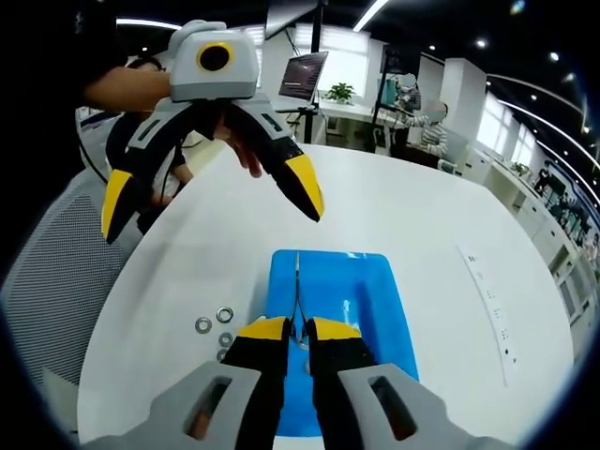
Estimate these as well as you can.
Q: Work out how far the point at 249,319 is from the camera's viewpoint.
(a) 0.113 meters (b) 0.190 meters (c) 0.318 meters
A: b
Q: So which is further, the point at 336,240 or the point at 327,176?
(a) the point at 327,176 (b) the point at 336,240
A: a
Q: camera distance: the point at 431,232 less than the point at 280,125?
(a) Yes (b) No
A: b
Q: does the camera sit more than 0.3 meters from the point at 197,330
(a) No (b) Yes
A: a
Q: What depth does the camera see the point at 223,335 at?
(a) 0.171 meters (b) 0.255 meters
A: a
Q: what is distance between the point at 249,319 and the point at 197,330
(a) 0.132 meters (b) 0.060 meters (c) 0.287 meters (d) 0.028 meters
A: b
